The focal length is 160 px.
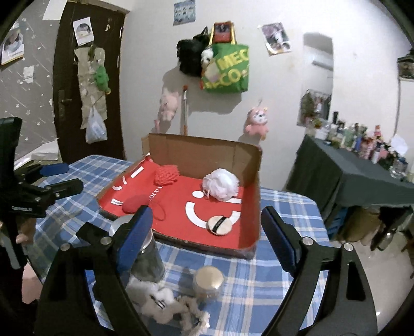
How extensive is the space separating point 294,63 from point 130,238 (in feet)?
4.593

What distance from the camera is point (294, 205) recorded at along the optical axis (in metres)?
0.403

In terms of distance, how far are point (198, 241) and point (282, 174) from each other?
1276 millimetres

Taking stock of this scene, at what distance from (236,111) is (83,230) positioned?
126.1 centimetres

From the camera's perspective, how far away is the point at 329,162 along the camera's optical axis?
2.245 ft

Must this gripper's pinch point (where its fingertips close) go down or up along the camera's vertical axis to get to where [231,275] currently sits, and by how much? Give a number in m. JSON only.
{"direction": "down", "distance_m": 0.160}

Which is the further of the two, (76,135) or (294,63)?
(76,135)

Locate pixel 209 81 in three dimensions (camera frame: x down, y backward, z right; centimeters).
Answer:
(-59.6, -102.6, 3.0)

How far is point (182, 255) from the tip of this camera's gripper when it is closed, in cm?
20.1

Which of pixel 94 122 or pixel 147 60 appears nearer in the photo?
pixel 94 122

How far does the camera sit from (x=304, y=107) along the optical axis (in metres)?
1.051

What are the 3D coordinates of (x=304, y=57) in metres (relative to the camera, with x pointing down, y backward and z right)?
(-0.848, -0.871, 0.785)

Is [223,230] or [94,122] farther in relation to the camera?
[94,122]

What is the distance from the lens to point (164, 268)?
23.2 centimetres

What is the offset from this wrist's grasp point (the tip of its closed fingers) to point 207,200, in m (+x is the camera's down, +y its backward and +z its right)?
(0.059, -0.293, 0.004)

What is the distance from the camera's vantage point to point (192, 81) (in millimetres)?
1217

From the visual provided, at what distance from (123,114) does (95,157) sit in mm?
1110

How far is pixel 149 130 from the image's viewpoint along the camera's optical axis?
1539 mm

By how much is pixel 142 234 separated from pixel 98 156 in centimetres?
73.9

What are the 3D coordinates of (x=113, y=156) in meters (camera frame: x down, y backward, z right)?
(-0.093, -1.568, -1.026)

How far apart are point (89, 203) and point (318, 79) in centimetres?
157.3

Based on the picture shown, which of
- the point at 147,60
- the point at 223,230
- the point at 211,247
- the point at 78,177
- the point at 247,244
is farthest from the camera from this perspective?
the point at 147,60

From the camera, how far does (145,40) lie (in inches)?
44.32

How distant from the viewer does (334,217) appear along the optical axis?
0.684m

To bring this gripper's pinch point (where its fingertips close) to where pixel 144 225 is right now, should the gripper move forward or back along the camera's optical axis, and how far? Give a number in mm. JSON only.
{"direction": "back", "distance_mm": 38}

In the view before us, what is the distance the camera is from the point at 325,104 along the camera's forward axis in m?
0.975

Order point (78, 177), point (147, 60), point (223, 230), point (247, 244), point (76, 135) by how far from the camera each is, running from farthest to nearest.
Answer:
point (147, 60), point (76, 135), point (78, 177), point (223, 230), point (247, 244)
